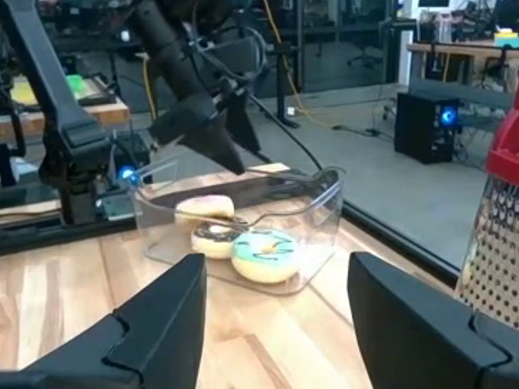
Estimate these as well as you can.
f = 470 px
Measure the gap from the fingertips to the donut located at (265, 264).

Roughly 42.5 cm

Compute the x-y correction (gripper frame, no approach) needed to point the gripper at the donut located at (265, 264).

Right by 1.3 cm and down by 20.0 cm

